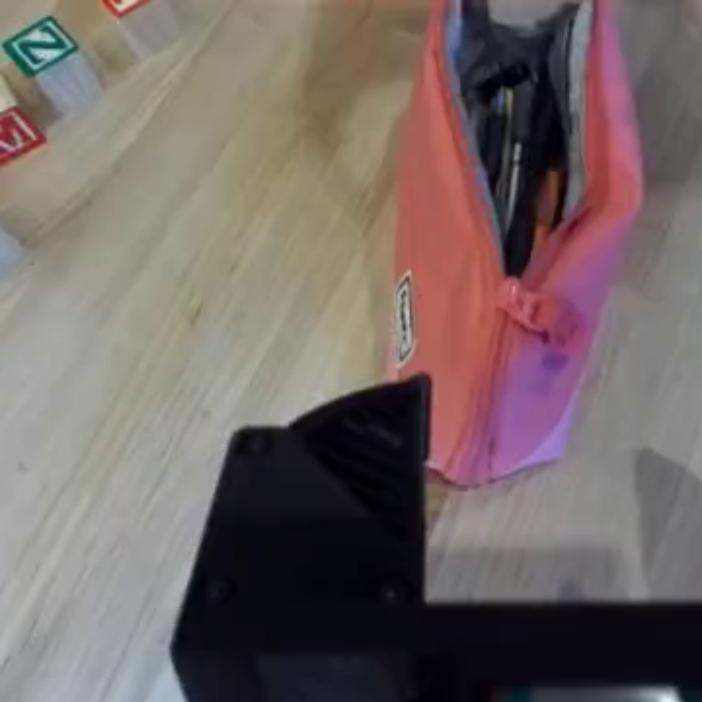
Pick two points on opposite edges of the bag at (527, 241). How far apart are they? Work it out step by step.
Physical size ≈ 9.2 cm
Edge pixels: (397, 236), (619, 246)
Size in the image = sqrt((619 - 397)^2 + (246 - 236)^2) = 222 px
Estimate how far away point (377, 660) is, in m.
0.092
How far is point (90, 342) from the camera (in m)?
0.341
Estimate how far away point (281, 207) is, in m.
0.366
